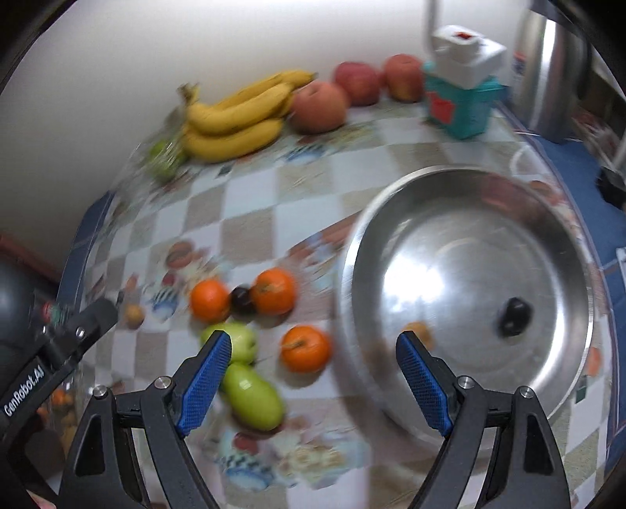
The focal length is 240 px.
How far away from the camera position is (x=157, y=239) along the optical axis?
29.5cm

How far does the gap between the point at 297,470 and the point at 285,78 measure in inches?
17.88

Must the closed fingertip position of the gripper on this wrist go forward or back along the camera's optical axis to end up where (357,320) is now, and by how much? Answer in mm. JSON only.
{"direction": "forward", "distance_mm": 32}

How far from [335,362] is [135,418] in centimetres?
14.9

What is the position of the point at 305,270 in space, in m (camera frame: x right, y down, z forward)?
(-0.006, 0.001, 0.214)

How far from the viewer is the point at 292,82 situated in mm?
265

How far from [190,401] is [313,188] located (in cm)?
22.8

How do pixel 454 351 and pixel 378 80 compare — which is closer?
pixel 454 351

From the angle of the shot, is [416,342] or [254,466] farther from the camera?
[254,466]

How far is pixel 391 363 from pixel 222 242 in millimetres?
208

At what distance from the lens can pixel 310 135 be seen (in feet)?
0.946

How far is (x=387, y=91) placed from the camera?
0.299m

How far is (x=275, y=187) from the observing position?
0.855ft

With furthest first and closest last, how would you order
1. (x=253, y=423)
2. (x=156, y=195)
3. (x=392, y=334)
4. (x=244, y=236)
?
1. (x=156, y=195)
2. (x=244, y=236)
3. (x=392, y=334)
4. (x=253, y=423)

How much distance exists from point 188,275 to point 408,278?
0.231m

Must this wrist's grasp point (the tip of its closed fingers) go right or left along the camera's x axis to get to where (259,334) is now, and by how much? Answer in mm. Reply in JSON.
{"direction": "left", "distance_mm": 47}

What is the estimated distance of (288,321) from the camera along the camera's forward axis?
20.1 cm

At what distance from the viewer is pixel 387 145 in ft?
0.809

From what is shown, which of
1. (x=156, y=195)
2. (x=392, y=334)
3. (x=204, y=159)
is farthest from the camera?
(x=156, y=195)

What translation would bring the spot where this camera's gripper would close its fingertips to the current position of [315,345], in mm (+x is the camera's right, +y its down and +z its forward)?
(1, 16, 32)

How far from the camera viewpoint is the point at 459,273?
0.176 m

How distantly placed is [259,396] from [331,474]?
0.092 meters

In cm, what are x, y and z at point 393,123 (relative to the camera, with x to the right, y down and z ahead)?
(10.7, -19.3, 26.3)

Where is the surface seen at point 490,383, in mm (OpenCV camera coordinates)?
(141, 90, 134)

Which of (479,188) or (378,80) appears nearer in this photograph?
(479,188)

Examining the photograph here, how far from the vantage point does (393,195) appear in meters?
0.183

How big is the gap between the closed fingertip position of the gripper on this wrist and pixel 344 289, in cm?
4.7
